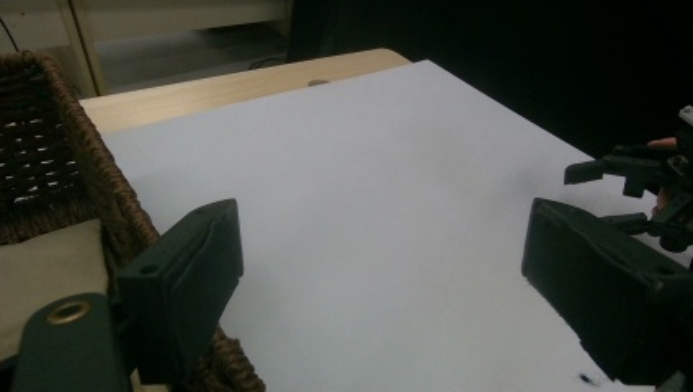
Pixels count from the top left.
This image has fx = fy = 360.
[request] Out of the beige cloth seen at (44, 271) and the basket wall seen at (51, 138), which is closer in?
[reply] the beige cloth
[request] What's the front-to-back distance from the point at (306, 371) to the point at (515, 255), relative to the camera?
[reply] By about 12.5 cm.
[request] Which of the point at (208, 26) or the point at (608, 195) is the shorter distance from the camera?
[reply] I'd say the point at (608, 195).
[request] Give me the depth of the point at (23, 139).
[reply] About 24.6 cm.
